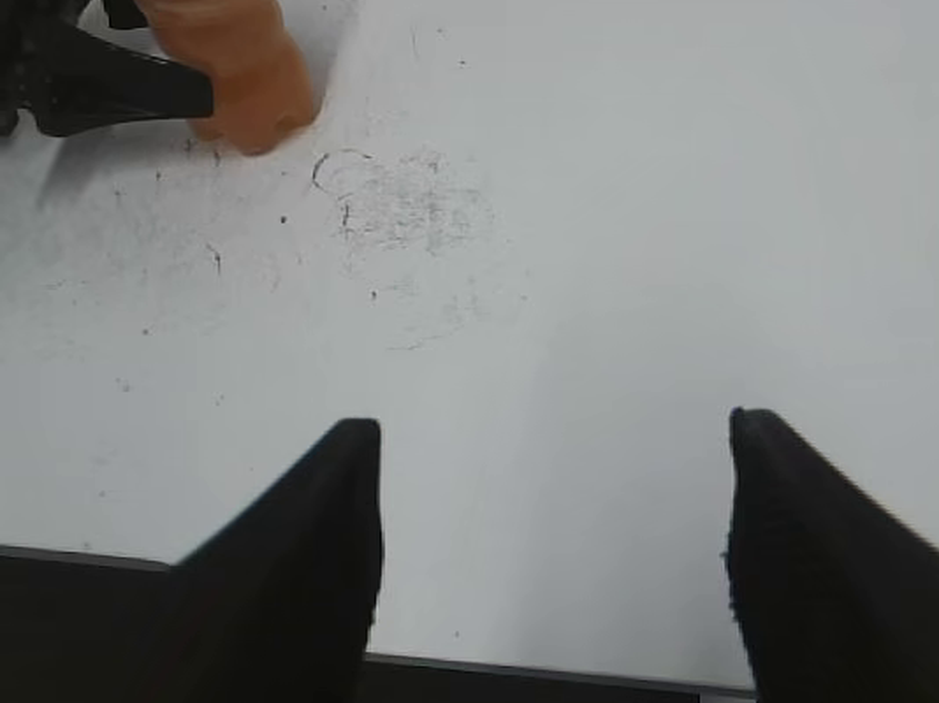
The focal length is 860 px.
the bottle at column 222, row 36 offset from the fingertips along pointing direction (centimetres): 27.0
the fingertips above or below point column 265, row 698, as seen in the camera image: above
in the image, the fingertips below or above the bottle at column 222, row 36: below
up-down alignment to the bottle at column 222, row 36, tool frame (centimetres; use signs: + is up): 2.6
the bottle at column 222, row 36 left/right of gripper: left
